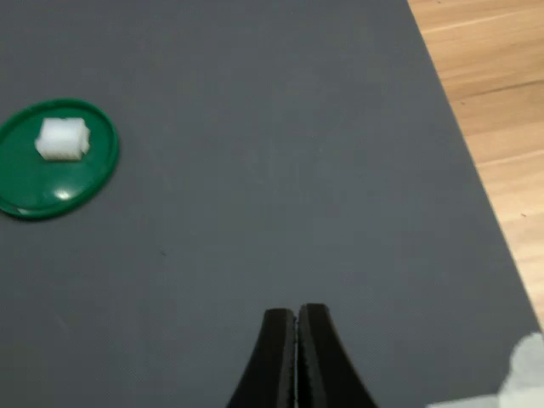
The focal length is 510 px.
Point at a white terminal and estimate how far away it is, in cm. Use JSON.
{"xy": [63, 140], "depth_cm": 32.2}
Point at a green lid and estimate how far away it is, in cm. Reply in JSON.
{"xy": [38, 189], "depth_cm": 32.2}
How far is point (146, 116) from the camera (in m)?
0.344
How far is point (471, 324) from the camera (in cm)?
26.0
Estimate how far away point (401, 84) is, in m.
0.334
